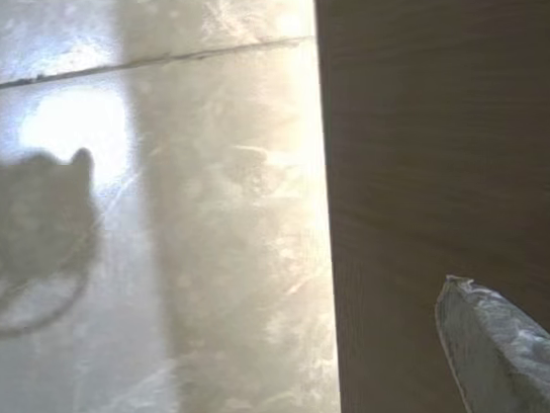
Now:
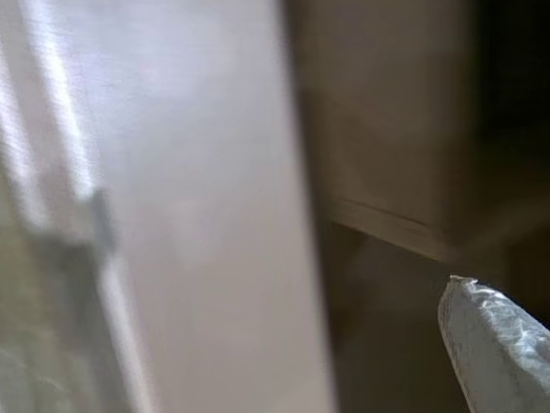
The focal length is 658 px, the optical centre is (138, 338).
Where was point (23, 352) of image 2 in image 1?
out of view
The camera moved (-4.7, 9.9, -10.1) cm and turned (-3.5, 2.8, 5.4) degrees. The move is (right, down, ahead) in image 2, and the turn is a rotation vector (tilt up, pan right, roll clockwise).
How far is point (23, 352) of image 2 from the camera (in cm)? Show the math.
Same point in image 1: out of view, so can't triangulate
Depth by eye: about 69.2 cm
